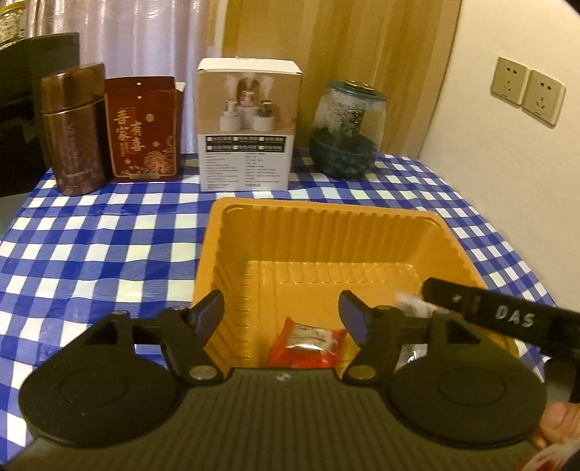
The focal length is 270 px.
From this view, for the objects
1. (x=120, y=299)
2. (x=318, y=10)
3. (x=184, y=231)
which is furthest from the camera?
(x=318, y=10)

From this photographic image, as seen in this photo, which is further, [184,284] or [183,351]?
[184,284]

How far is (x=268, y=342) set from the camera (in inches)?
8.84

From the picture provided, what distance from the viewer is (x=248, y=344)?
22.0 cm

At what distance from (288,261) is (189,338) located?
0.231 m

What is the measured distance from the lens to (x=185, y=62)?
1.002 meters

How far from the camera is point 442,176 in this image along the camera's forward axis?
565 millimetres

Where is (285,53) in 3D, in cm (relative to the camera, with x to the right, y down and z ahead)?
(0.5, -30.6, 40.1)

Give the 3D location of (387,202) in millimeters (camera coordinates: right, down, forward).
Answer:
(177, -46, 434)

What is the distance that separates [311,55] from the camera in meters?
0.412

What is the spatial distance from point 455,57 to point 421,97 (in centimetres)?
15.0

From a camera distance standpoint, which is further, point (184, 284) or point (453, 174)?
point (453, 174)

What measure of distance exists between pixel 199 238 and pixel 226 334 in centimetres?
14.7

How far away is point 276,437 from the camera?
0.132 ft

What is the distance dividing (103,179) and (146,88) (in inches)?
6.43

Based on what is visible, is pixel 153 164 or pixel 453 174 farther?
pixel 453 174

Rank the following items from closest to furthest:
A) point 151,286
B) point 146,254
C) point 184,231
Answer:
point 151,286 < point 146,254 < point 184,231

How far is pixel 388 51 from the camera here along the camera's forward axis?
43.0 cm

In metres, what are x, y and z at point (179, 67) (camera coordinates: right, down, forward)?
(-0.471, -0.743, 1.012)

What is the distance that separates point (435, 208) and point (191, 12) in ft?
3.968

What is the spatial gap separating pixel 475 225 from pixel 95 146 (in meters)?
0.670

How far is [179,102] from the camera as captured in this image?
0.333 meters

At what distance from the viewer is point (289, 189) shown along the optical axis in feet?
1.368
